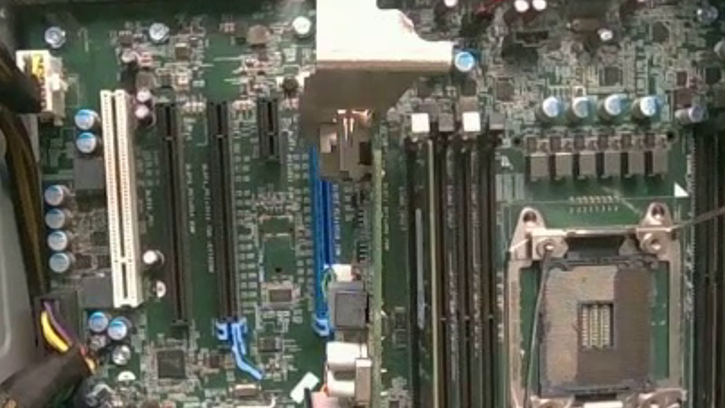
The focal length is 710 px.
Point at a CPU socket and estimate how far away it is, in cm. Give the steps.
Pixel: (592, 293)
Edge pixels: (506, 323), (680, 320)
Size in pixels = √((680 − 506)² + (323 − 320)²) = 174 px
Real size ≈ 7.7 cm
Depth = focal length × real size ÷ size in pixels = 710 × 7.7 ÷ 174 = 31.4 cm
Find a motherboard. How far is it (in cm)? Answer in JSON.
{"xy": [501, 257], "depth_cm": 30.1}
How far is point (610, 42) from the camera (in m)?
0.293
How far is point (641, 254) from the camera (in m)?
0.302
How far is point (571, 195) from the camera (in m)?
0.300
